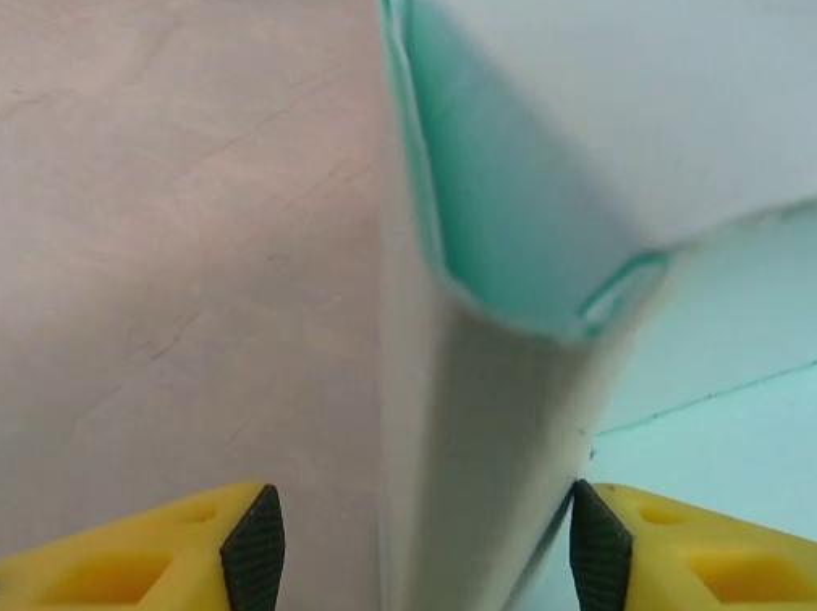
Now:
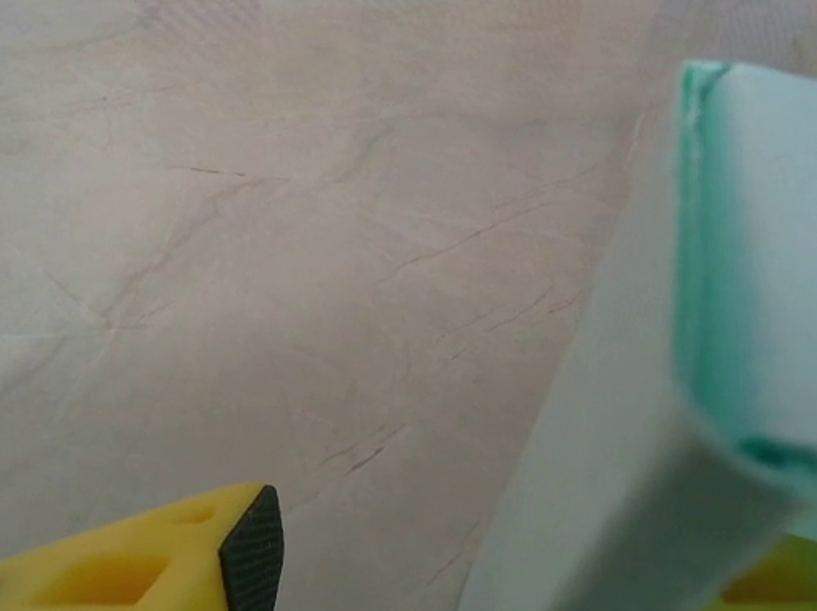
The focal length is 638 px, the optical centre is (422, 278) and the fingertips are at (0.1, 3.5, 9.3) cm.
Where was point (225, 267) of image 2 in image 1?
[10, 191]
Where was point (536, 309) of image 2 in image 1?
[331, 181]
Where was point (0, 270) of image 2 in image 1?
out of view
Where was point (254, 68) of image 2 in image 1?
out of view
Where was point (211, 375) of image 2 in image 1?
[4, 299]
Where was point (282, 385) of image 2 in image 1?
[78, 295]
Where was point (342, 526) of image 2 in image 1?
[144, 410]
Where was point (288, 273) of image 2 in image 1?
[79, 187]
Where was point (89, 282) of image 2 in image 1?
out of view
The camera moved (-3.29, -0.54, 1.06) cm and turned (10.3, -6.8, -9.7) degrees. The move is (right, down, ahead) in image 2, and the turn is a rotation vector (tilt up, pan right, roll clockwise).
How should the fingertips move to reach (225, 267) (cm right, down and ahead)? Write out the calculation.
In image 1: (10, 191)
Lens distortion: small
Without the rotation = (10, 191) rotated by (-10.3, 6.8, 9.7) degrees = (125, 251)
Shift in x = 125 − 225 = -100 px
Pixels from centre = 125 − 422 = -297 px
Depth = (focal length × move right − pixels from centre × move ahead) ÷ shift = (638 × (-3.29) − (-297) × 1.06) ÷ (-100) = (-2099.02 − (-314.82)) ÷ (-100) = -1784.2 ÷ (-100) = 17.8 cm
Right of the camera = (x − centre x) × depth ÷ focal length = (225 − 422) × 17.8 ÷ 638 = -5.5 cm
Down from the camera = (y − centre y) × depth ÷ focal length = (267 − 278) × 17.8 ÷ 638 = -0.3 cm
Offset = (right, down, depth) − fingertips = (-5.5, -0.3, 17.8) − (0.1, 3.5, 9.3) = (-5.6, -3.8, 8.5) cm
Would the fingertips close on that exact spot? no
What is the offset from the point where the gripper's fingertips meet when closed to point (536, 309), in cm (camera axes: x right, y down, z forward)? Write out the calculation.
In image 1: (331, 181)
Lens distortion: small
Without the rotation = (331, 181) rotated by (-10.3, 6.8, 9.7) degrees = (415, 289)
Shift in x = 415 − 536 = -121 px
Pixels from centre = 415 − 422 = -7 px
Depth = (focal length × move right − pixels from centre × move ahead) ÷ shift = (638 × (-3.29) − (-7) × 1.06) ÷ (-121) = (-2099.02 − (-7.42)) ÷ (-121) = -2091.6 ÷ (-121) = 17.3 cm
Right of the camera = (x − centre x) × depth ÷ focal length = (536 − 422) × 17.3 ÷ 638 = 3.1 cm
Down from the camera = (y − centre y) × depth ÷ focal length = (309 − 278) × 17.3 ÷ 638 = 0.8 cm
Offset = (right, down, depth) − fingertips = (3.1, 0.8, 17.3) − (0.1, 3.5, 9.3) = (3.0, -2.7, 8.0) cm
Would the fingertips close on that exact spot? no
